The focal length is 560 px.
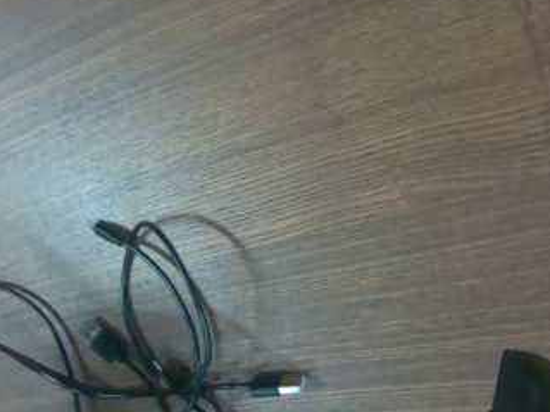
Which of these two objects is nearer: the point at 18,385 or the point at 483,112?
the point at 483,112

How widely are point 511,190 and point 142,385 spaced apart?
238mm

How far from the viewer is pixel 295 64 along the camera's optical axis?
11.80 inches

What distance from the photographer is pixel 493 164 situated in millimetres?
273

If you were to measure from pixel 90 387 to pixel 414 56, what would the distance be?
0.912 ft

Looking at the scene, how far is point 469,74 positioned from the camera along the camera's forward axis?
273mm

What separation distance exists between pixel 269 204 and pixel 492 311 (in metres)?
0.123

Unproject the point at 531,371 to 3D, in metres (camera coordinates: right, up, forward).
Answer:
(0.039, -0.025, 0.089)

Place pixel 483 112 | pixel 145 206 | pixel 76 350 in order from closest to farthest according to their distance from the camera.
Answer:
pixel 483 112 < pixel 145 206 < pixel 76 350

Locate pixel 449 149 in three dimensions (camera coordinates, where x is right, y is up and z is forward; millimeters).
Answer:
(85, 28, 278)

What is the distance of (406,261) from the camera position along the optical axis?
0.289 meters

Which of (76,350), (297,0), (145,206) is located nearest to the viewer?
(297,0)

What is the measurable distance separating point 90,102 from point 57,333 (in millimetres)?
153

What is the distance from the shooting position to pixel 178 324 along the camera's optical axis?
33.4 centimetres

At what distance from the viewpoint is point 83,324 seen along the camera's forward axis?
0.356 m

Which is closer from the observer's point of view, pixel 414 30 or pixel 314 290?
pixel 414 30

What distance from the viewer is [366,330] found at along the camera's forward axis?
0.298 m

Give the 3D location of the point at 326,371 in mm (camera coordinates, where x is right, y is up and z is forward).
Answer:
(27, -88, 307)

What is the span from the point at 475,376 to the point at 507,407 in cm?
20.1

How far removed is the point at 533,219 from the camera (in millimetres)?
269

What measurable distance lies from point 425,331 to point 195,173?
5.91 inches

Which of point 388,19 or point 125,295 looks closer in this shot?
point 388,19

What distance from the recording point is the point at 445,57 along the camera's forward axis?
0.276m
